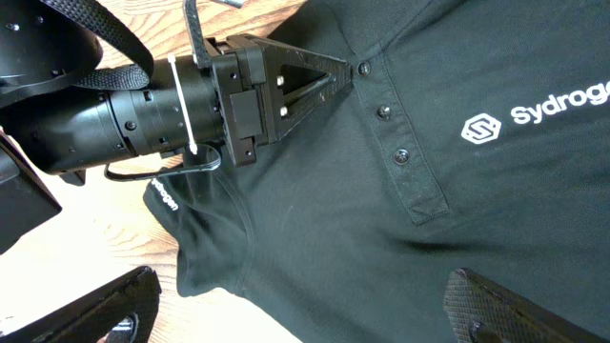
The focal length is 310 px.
fingertips to the dark fabric at 331,232, forward component along the tool axis only?
A) 158 mm
B) 108 mm
A
If the jaws kept going straight ahead, would they pass within 50 mm of the dark fabric at 331,232?
A) No
B) Yes
A
Sideways distance, fingertips to the white logo at 481,128?
A) 125 mm right
B) 125 mm left
A
